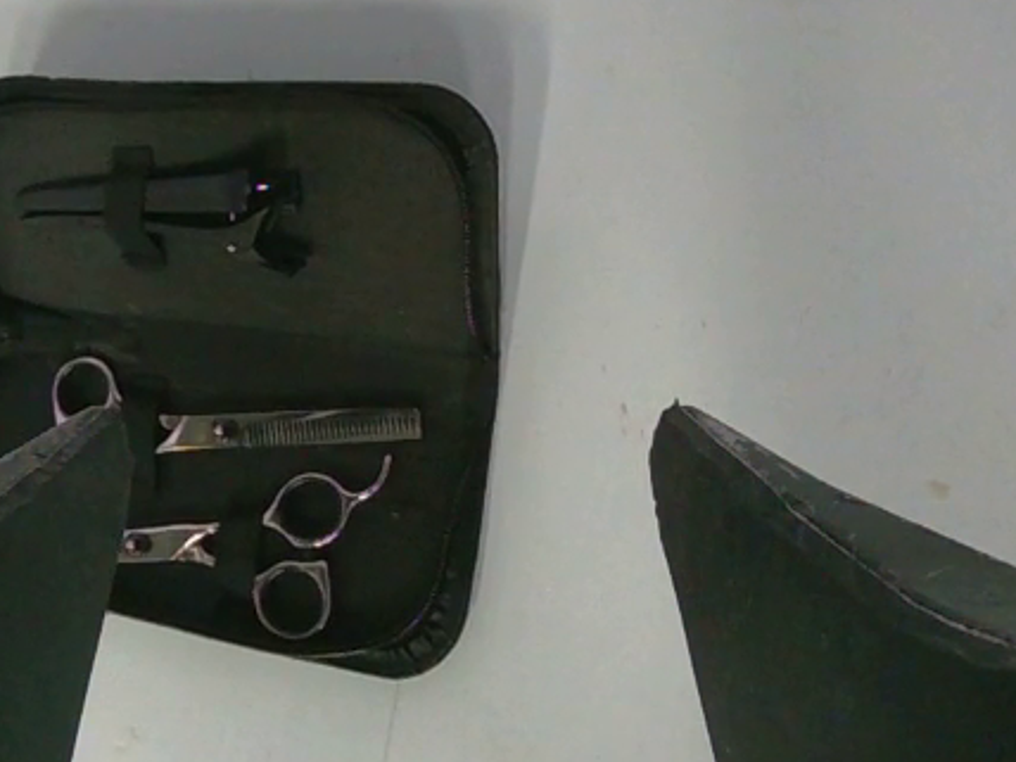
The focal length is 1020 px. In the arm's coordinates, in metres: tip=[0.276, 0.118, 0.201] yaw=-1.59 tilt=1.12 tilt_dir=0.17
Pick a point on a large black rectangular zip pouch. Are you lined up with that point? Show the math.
Large black rectangular zip pouch: at (226, 335)
Where the gripper would land if lowered vertically: (606, 475)
Gap right in the picture ≈ -0.131 m
Gap up in the picture ≈ 0.050 m
Picture right, in the arm's axes = (cos(yaw), sin(yaw)) = (cos(-1.59), sin(-1.59)) = (-0.019, -1.000)
Picture up, in the arm's axes = (-sin(yaw), cos(yaw)) = (1.000, -0.019)
Move = gap right * picture right + gap up * picture up = -0.131 * (-0.019, -1.000) + 0.050 * (1.000, -0.019) = (0.052, 0.130) m
Goal = tip + move = (0.276, 0.118) + (0.052, 0.130) = (0.328, 0.248) m
Distance to move = sqrt(0.052^2 + 0.130^2) = 0.140 m
Lined up (within 0.02 m)? 0.140 >= 0.02, so no
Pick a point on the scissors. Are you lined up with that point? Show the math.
Scissors: at (150, 544)
Where the gripper would land if lowered vertically: (606, 475)
Gap right in the picture ≈ -0.158 m
Gap up in the picture ≈ -0.022 m
Picture right, in the arm's axes = (cos(yaw), sin(yaw)) = (cos(-1.59), sin(-1.59)) = (-0.019, -1.000)
Picture up, in the arm's axes = (-sin(yaw), cos(yaw)) = (1.000, -0.019)
Move = gap right * picture right + gap up * picture up = -0.158 * (-0.019, -1.000) + (-0.022) * (1.000, -0.019) = (-0.019, 0.158) m
Goal = tip + move = (0.276, 0.118) + (-0.019, 0.158) = (0.257, 0.276) m
Distance to move = sqrt((-0.019)^2 + 0.158^2) = 0.159 m
Lined up (within 0.02 m)? 0.159 >= 0.02, so no
